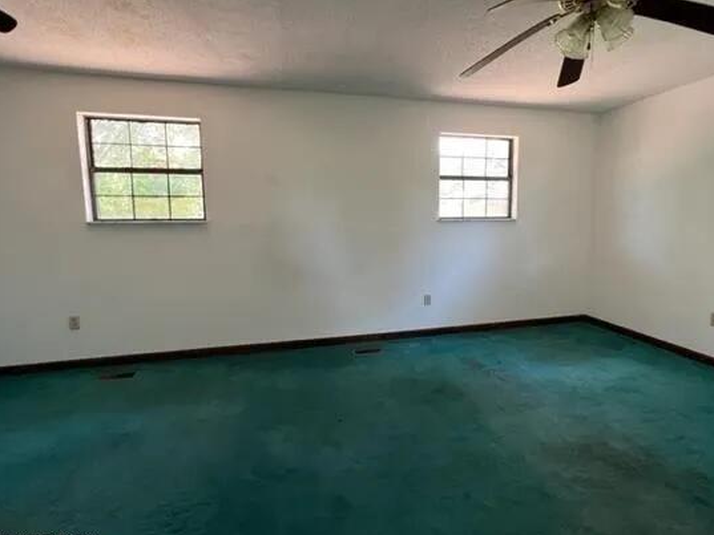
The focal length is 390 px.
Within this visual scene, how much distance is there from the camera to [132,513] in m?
1.84

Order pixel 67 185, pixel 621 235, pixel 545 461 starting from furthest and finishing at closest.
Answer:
pixel 621 235 > pixel 67 185 > pixel 545 461

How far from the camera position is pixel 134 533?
173 centimetres

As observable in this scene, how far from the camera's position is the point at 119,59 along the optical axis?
291cm

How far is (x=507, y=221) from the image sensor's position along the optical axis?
4.25 meters

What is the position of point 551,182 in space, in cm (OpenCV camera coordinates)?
(224, -98, 431)

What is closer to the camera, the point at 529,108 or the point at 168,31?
the point at 168,31

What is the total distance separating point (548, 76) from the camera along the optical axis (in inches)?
122

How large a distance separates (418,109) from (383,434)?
3068 millimetres

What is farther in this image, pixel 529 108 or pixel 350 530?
pixel 529 108

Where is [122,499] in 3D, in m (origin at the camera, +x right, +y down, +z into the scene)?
(-1.09, 1.09, 1.93)

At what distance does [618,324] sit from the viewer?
4206mm

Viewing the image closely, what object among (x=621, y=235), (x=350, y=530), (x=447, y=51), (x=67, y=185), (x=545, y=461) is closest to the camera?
(x=350, y=530)

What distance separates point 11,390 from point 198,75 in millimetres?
2852

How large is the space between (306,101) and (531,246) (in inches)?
114

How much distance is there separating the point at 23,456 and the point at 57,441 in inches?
6.3

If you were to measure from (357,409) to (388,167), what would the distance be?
2.35 metres

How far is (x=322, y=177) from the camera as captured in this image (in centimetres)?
378

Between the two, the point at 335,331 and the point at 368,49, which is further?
the point at 335,331

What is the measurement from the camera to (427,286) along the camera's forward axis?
415 cm

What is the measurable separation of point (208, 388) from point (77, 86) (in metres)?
2.69

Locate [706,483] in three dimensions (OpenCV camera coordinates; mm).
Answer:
(1707, 1053, 1838)

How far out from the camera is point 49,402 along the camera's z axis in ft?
9.61
